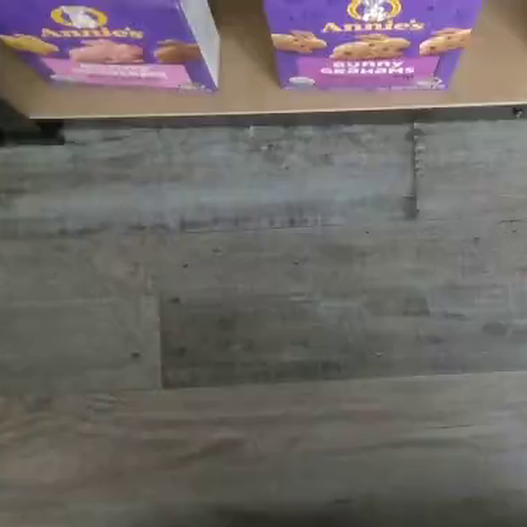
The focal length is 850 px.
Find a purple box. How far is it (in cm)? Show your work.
Position in the image: (332, 43)
Edges: (274, 45), (466, 45)
Span in pixels = 466 - 274 = 192 px
Actual span: about 13.5 cm
Distance from the camera = focal length * actual span / span in pixels = 850 * 13.5 / 192 = 59.8 cm
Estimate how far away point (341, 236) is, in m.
0.78
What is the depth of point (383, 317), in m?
0.78
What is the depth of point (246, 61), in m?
0.71
